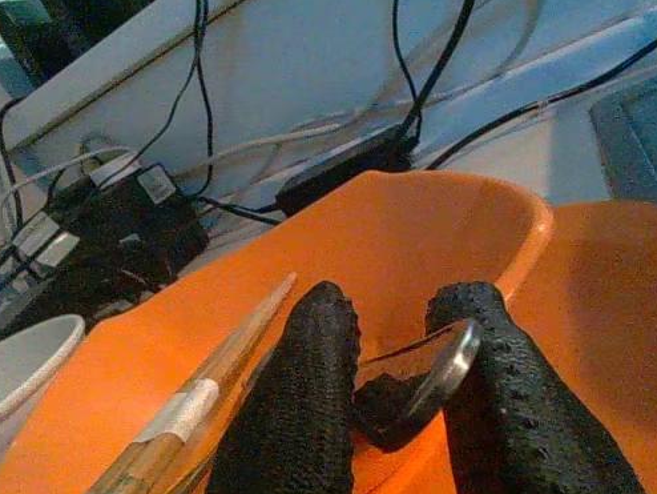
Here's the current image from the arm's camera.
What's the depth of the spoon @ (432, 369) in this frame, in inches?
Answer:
The camera is 2.9 in from the spoon @ (432, 369).
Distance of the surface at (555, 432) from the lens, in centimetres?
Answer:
About 6.2 cm from the camera.
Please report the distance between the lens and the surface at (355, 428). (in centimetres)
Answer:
The surface at (355, 428) sits about 7.9 cm away.
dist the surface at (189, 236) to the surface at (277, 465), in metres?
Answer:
Around 0.543 m.
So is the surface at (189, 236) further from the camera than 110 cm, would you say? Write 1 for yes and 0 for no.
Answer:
0
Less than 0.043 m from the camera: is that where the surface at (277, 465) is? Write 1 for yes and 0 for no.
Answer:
0
